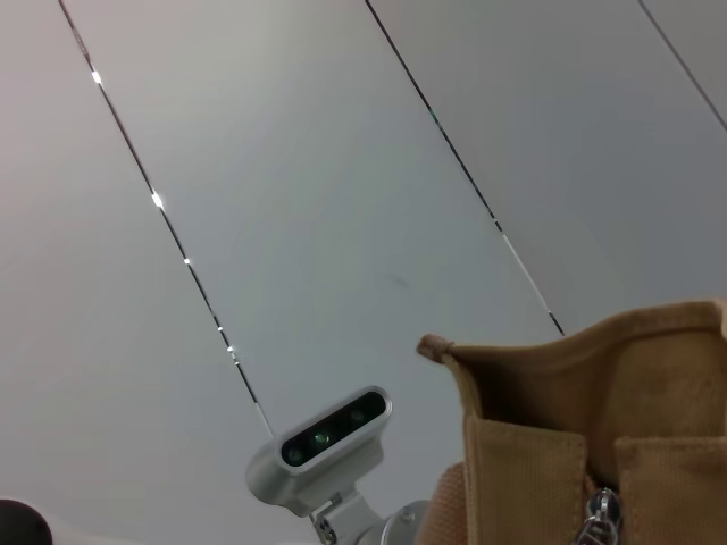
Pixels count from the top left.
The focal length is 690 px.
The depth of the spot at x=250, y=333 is 82 centimetres.
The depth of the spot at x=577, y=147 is 75 centimetres.
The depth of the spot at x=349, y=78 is 96 centimetres.
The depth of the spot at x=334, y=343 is 83 centimetres.
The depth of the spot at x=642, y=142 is 67 centimetres.
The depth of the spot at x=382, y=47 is 99 centimetres.
